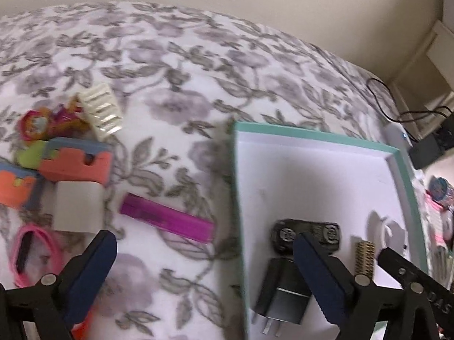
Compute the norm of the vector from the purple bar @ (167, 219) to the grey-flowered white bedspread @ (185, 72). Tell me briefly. ~193 mm
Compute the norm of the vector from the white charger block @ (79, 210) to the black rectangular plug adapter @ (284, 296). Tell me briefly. ~172 mm
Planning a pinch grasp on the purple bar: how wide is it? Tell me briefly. Something like 19 mm.
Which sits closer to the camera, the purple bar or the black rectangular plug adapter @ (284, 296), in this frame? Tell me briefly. The black rectangular plug adapter is nearer the lens.
